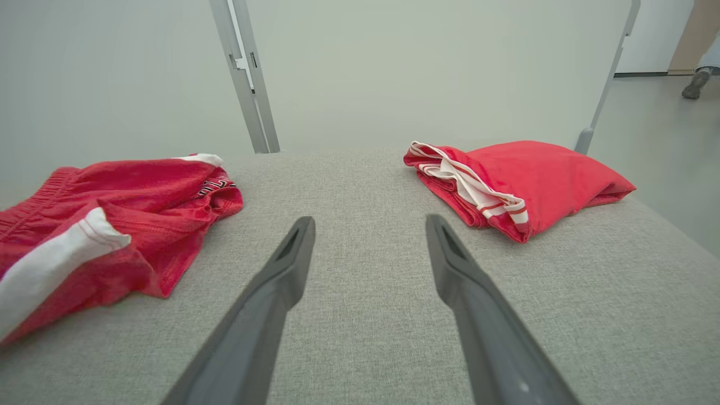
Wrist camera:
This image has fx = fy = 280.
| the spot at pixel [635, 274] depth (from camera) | 21.9 centimeters |
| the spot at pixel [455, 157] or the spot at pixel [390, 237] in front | the spot at pixel [390, 237] |
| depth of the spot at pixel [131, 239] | 20.6 centimeters |
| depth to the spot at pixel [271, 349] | 6.9 centimeters |
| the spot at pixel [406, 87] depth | 74.4 centimeters |
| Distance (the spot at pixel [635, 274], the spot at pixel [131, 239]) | 40.6 centimeters |
